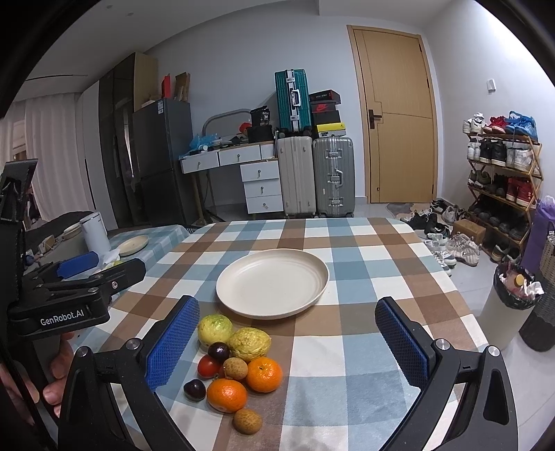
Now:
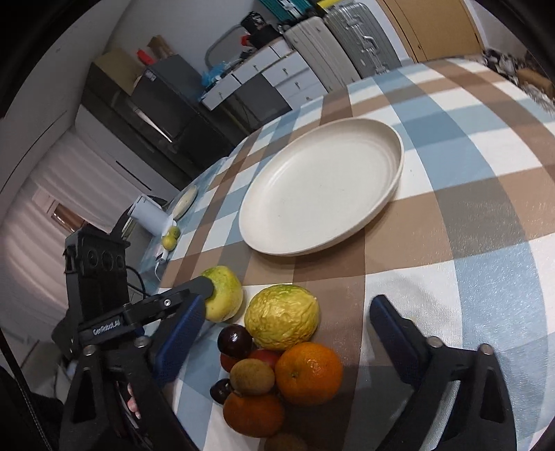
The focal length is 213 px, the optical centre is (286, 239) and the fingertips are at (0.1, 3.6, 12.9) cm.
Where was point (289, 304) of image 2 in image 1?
[260, 335]
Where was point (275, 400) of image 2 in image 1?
[244, 386]
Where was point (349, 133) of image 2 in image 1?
[299, 260]
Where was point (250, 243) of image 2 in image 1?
[225, 303]
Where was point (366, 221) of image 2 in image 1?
[297, 312]
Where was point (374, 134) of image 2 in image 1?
[313, 266]
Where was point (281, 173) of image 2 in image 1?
[248, 268]
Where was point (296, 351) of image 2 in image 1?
[260, 359]
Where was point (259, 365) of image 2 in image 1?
[242, 361]
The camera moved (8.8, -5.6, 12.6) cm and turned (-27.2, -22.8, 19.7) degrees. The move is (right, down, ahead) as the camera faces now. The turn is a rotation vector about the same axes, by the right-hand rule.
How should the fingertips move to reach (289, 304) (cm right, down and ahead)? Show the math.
Same point in image 1: (260, 335)
Lens distortion: too large to triangulate
Depth by eye: about 13.1 cm
Right of the camera = (x - centre x) * depth / focal length = (289 - 286) * 13.1 / 213 = 0.2 cm
Down from the camera = (y - centre y) * depth / focal length = (304 - 239) * 13.1 / 213 = 4.0 cm
Offset = (right, down, depth) - fingertips = (0.2, 4.0, 13.1) - (0.1, 3.6, 12.9) = (0.1, 0.4, 0.2) cm
If I closed now, would that point be between the fingertips? yes
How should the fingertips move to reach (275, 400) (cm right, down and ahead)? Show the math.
Same point in image 1: (244, 386)
Lens distortion: significant, but it mostly cancels in the depth
Corrected for the turn = (244, 386) rotated by (27.2, 22.8, -19.7) degrees = (359, 261)
Disparity in y = 261 - 400 = -139 px
Pixels from centre = 261 - 239 = 22 px
Depth = (focal length * move down - pixels from centre * move ahead) / disparity = (213 * (-5.6) - 22 * 12.6) / (-139) = (-1192.8 - 277.2) / (-139) = -1470 / (-139) = 10.6 cm
Right of the camera: about -0.7 cm
Down from the camera: about 10.2 cm
Offset = (right, down, depth) - fingertips = (-0.7, 10.2, 10.6) - (0.1, 3.6, 12.9) = (-0.8, 6.6, -2.3) cm
If I closed now, would that point be between the fingertips? no
